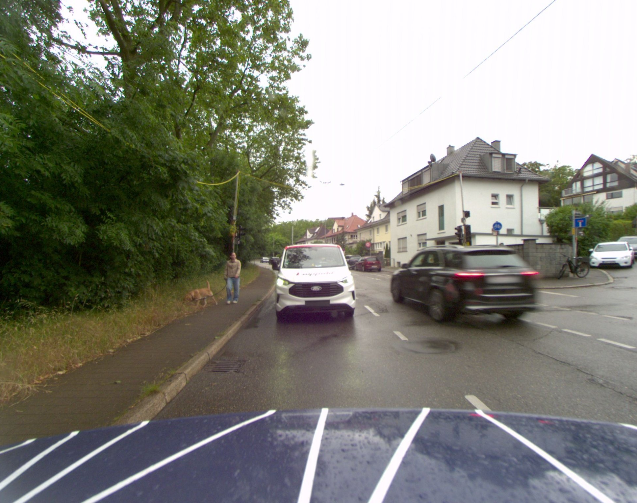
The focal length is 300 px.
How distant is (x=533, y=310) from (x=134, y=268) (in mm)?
9149

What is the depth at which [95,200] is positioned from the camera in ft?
21.8

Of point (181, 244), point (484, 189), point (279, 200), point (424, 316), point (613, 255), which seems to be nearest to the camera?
point (424, 316)

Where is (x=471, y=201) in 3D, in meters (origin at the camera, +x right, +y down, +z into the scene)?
(12.31, -3.99, 23.86)

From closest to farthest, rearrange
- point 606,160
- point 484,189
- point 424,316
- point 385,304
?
point 424,316 < point 385,304 < point 484,189 < point 606,160

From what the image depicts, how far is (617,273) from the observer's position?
16.5m

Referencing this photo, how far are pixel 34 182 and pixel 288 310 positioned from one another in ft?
15.3

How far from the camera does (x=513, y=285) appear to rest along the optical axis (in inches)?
192

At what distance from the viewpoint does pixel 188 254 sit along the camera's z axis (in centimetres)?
1038

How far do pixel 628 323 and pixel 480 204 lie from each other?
1946cm

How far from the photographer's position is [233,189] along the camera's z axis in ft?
59.7

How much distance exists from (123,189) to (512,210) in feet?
88.6

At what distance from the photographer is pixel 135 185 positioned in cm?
596

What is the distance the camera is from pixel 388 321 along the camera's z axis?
298 inches

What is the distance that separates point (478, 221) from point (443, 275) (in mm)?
20261

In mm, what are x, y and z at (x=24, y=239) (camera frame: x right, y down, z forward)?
(-4555, -176, 4770)

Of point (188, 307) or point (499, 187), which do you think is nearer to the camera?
point (188, 307)

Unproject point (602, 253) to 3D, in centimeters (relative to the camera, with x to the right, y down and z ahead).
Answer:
(1698, 16, 1742)

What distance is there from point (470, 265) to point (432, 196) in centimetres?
2312

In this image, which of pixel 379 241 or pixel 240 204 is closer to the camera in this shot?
pixel 240 204

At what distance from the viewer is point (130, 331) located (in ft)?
18.1

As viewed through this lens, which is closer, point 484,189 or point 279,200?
point 484,189

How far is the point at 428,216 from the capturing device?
27697mm
